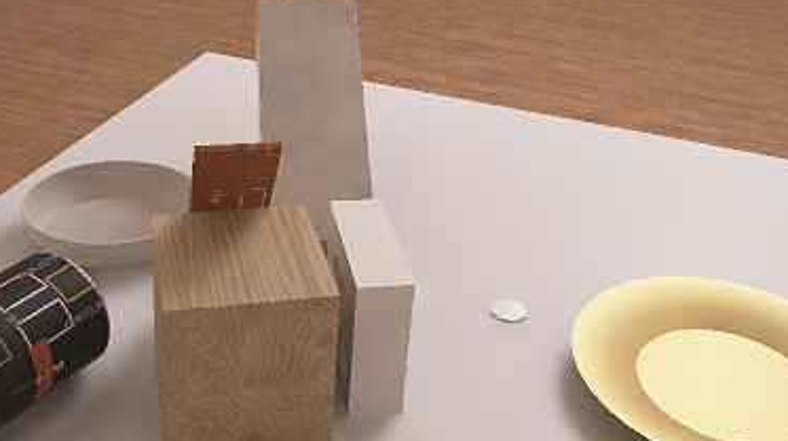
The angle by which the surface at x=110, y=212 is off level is 0°.
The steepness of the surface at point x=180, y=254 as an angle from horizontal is 0°.
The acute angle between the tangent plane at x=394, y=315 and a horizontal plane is 90°.
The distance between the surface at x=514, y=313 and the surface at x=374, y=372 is 5.3 in.
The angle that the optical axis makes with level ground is 30°.
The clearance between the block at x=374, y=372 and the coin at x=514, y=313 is 2.9 in.
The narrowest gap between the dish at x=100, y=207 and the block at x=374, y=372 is 4.4 in.
